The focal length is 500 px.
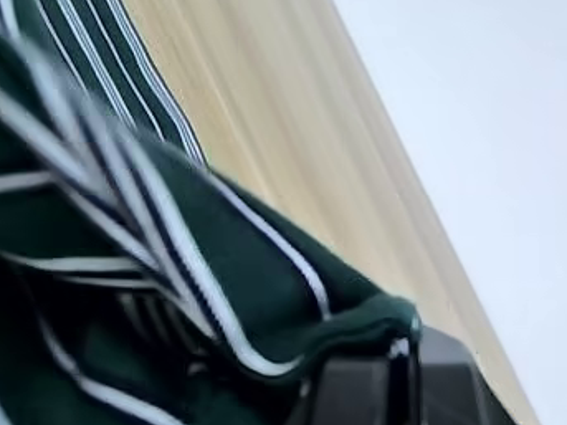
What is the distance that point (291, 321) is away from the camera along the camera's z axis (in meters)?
0.099

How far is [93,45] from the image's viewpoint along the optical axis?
27.6cm

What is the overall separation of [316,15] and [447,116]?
7.28 inches

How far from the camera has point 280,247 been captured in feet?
0.352

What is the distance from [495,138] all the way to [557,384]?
29.0 cm

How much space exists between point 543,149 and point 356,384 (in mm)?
541

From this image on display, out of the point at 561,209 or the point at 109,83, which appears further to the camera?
the point at 561,209

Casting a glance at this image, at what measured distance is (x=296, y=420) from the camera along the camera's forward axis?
6.4 centimetres

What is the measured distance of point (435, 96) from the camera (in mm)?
590

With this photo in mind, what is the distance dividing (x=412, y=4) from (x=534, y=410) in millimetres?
492

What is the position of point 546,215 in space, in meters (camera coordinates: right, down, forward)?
(0.288, 0.001, 0.528)

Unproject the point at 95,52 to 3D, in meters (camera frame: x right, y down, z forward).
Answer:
(-0.089, -0.074, 0.274)

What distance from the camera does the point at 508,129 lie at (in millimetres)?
548

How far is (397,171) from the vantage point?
0.605 meters

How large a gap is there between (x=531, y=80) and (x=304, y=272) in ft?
1.727

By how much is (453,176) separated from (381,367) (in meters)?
0.544

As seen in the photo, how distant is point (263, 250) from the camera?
10.6 cm

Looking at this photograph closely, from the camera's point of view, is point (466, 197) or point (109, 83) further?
point (466, 197)

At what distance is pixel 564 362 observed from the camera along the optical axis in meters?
0.516

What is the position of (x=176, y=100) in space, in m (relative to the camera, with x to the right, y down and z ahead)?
(-0.060, -0.062, 0.315)

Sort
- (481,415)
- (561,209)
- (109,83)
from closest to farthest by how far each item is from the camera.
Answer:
(481,415) → (109,83) → (561,209)

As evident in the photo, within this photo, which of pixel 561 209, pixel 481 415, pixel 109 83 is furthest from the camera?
pixel 561 209
